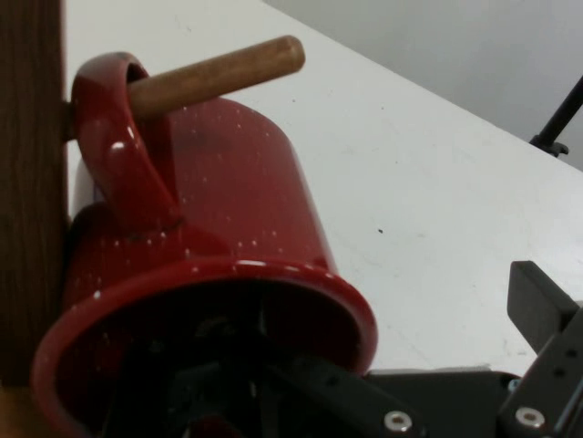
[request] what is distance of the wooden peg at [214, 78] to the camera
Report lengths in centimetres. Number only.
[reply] 13.6
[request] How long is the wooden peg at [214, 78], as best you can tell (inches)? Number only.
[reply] 1.8
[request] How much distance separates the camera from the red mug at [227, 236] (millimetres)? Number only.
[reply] 141
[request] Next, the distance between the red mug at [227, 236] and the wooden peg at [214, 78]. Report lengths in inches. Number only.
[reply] 1.6
